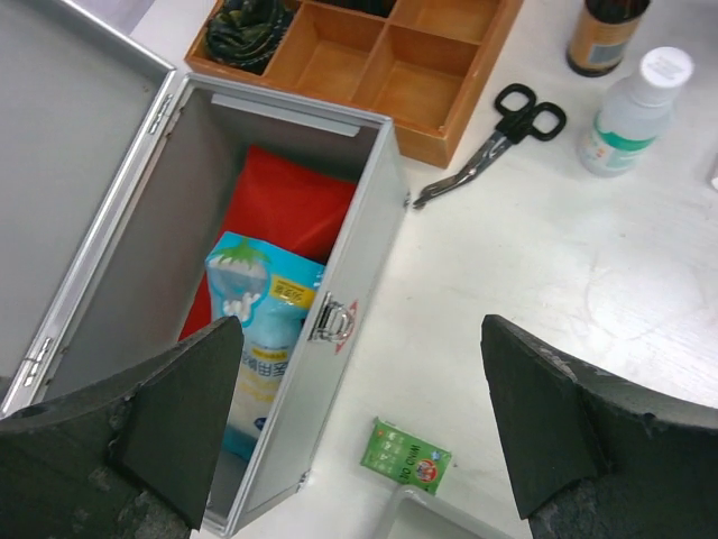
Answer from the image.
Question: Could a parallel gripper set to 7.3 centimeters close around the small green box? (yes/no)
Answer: Yes.

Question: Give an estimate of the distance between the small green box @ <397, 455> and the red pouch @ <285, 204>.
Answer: Approx. 20.2 centimeters.

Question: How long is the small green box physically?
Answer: Approx. 5.5 centimeters.

